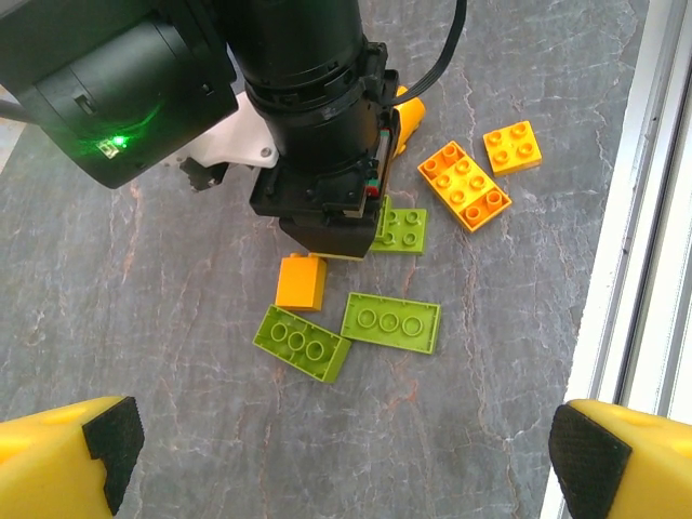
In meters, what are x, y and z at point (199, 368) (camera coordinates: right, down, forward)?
(-0.115, 0.088, 0.347)

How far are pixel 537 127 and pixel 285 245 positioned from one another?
0.208 m

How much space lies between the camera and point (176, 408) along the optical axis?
1.128ft

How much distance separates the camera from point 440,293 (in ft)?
0.949

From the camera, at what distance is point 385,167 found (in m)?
0.233

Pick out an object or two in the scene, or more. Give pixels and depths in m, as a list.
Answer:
- orange plate (465, 187): 0.285 m

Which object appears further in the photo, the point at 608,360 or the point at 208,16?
the point at 608,360

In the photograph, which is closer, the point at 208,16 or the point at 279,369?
the point at 208,16

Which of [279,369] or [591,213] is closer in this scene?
[591,213]

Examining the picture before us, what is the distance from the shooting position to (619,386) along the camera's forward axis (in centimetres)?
23.5

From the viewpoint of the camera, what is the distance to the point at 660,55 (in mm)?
281

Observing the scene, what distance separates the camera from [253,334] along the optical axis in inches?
13.24

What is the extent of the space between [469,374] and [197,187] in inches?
8.37

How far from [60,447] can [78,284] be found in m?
0.433

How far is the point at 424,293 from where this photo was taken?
29.3cm

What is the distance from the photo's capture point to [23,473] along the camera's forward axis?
2.41 inches

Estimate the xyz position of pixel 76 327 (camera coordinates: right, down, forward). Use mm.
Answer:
(-263, 66, 419)

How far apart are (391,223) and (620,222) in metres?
0.144
